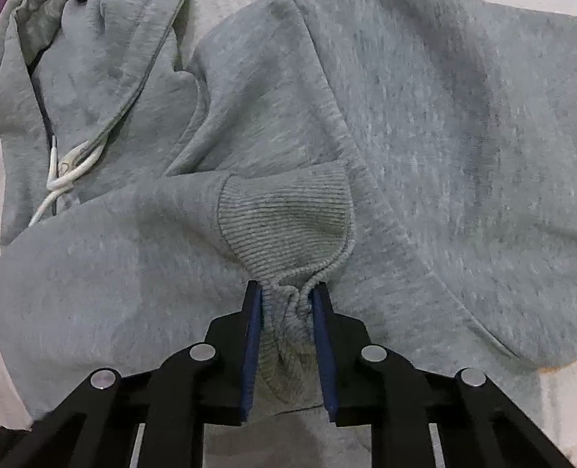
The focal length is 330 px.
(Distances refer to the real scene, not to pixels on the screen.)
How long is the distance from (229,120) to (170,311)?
0.09 m

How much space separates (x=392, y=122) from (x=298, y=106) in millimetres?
42

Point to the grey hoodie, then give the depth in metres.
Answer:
[469,141], 0.119 metres

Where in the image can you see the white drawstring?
[71, 172]

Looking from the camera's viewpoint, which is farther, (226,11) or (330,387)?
(226,11)

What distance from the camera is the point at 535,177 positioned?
0.11 metres

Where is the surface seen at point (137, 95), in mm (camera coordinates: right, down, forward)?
(-90, -81, 167)

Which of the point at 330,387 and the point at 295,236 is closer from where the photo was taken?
the point at 330,387

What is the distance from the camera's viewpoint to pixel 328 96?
129 millimetres

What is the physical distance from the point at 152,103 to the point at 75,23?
0.14 metres

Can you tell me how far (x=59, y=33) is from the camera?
202mm

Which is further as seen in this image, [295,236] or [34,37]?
[34,37]

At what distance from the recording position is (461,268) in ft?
0.40

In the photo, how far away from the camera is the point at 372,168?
129 millimetres

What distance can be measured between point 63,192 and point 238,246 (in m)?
0.16

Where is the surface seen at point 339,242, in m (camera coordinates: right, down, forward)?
(0.019, 0.003, 0.122)

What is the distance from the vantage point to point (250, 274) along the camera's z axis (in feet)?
0.40

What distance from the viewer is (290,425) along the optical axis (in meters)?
0.16

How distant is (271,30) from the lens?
135 millimetres
